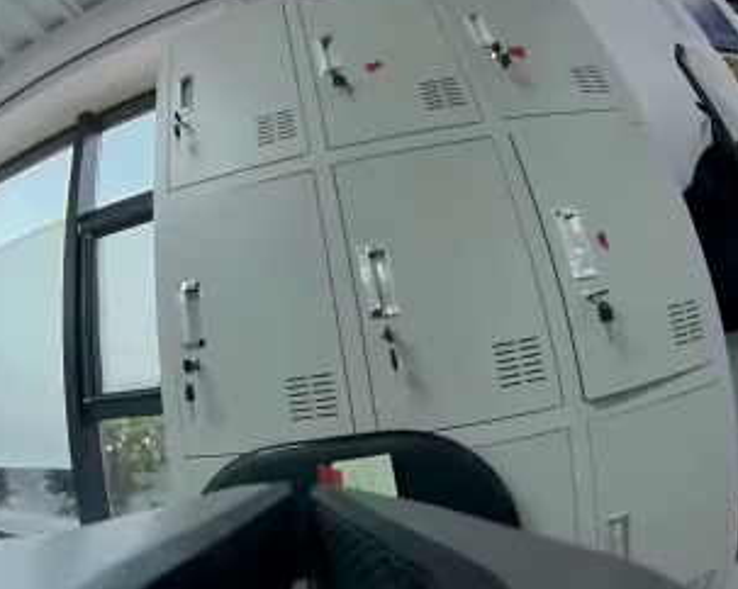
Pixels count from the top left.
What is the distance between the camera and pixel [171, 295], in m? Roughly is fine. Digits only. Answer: 0.52
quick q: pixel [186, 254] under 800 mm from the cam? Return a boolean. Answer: true
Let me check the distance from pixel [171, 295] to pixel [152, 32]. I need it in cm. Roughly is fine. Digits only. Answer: 149
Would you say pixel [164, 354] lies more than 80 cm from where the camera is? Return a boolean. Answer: false
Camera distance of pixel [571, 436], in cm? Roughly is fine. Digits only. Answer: 46
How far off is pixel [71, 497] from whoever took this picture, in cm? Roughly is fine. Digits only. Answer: 111
